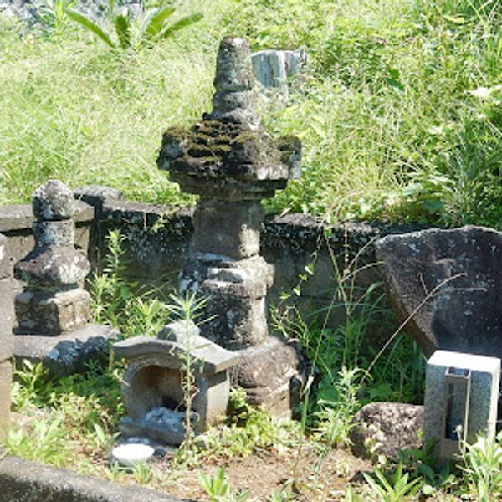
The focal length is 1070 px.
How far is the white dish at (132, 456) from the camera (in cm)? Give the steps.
Opposite edges: (110, 454), (154, 454)
Physical size ≈ 19.6 cm
Apparent size = 154 − 110 = 44 px
Distance = focal length × physical size ÷ apparent size = 1070 × 19.6 ÷ 44 = 476.6 cm
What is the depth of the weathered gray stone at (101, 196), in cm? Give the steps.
Opposite edges: (74, 196), (123, 196)
Physical size ≈ 32.5 cm
Apparent size = 123 − 74 = 49 px
Distance = focal length × physical size ÷ apparent size = 1070 × 32.5 ÷ 49 = 709.7 cm
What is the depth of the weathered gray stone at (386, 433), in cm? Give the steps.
Opposite edges: (349, 432), (422, 432)
Physical size ≈ 34.7 cm
Apparent size = 422 − 349 = 73 px
Distance = focal length × physical size ÷ apparent size = 1070 × 34.7 ÷ 73 = 508.6 cm
